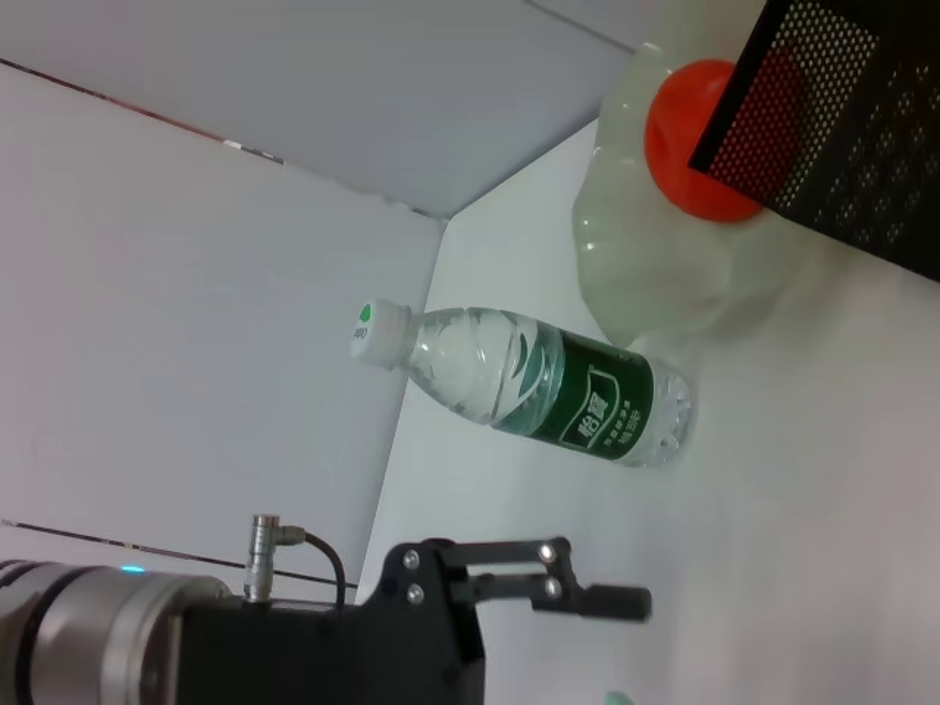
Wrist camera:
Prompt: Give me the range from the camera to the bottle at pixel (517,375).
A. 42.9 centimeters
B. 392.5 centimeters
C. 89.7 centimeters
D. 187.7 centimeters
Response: A.

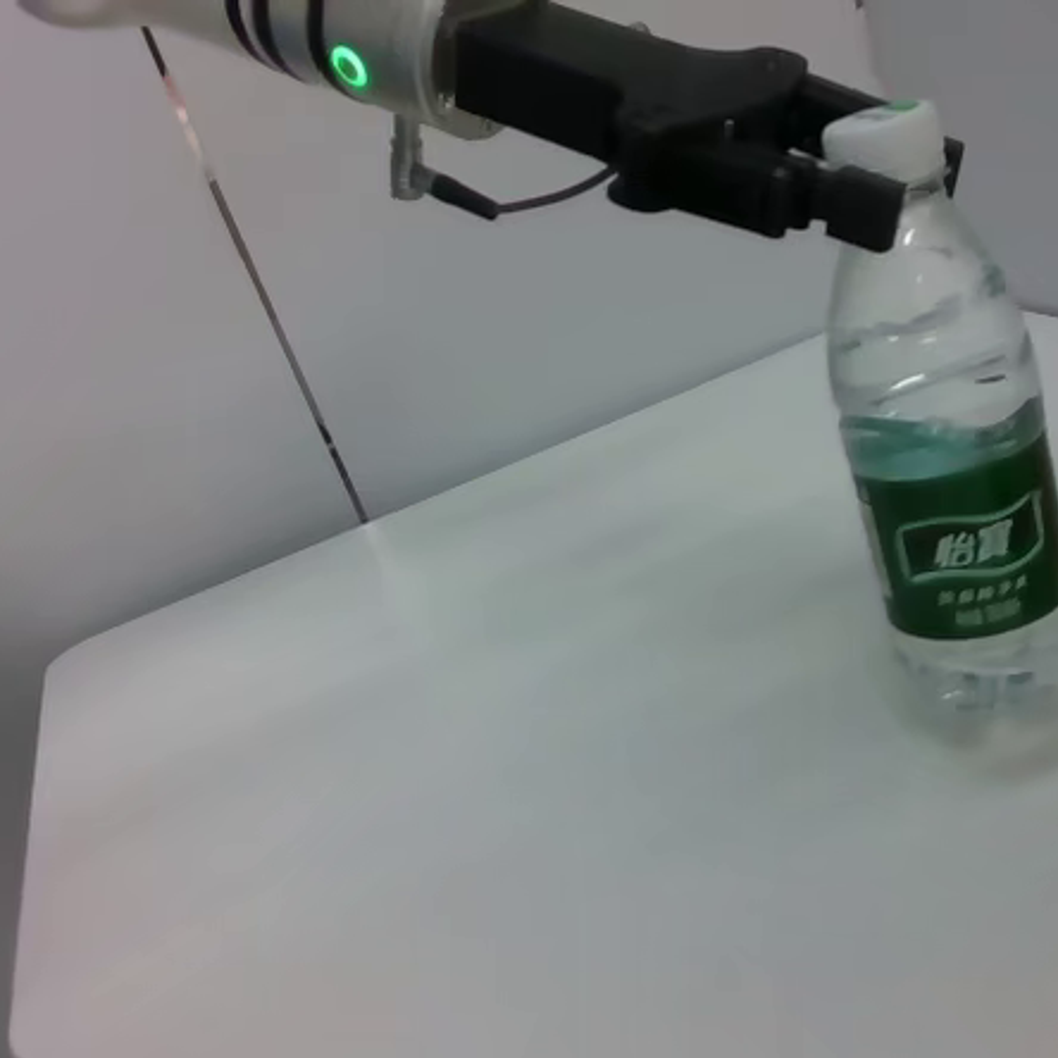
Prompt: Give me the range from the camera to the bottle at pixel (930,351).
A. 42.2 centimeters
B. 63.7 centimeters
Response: A.

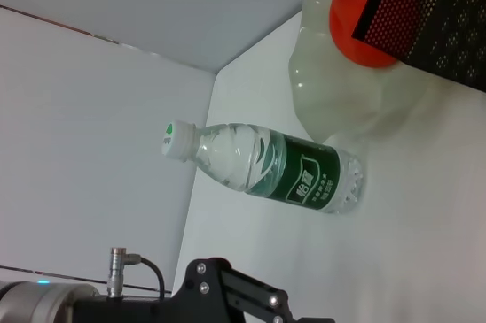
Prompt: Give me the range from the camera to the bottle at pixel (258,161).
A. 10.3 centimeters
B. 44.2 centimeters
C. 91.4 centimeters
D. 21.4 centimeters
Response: B.

